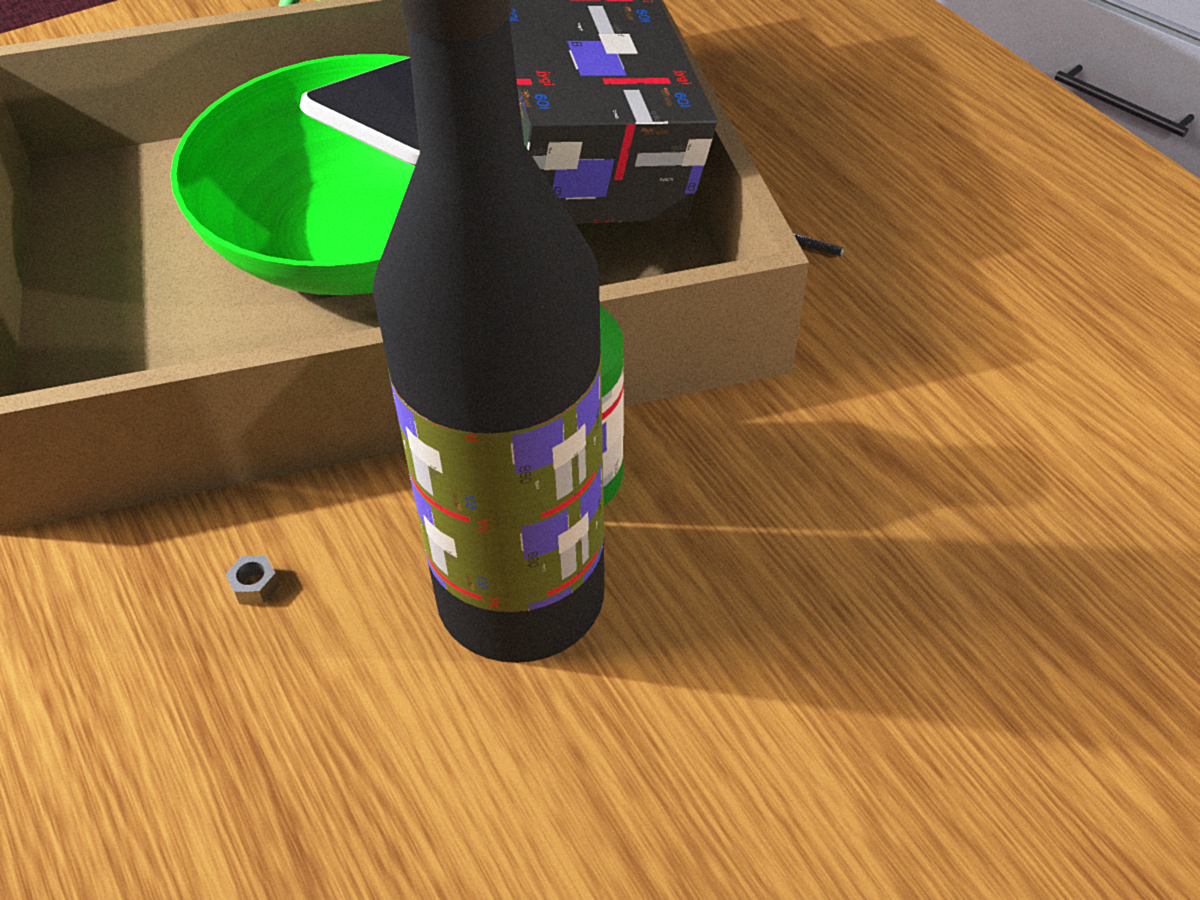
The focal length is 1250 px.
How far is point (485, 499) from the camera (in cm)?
44.9
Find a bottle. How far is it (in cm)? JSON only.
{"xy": [493, 352], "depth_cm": 39.4}
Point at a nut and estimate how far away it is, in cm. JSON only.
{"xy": [248, 570], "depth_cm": 56.3}
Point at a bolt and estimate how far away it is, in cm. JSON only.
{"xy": [819, 245], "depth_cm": 70.1}
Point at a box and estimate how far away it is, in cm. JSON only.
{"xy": [610, 107], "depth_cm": 60.2}
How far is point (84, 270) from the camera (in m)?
0.700
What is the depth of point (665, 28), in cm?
65.4
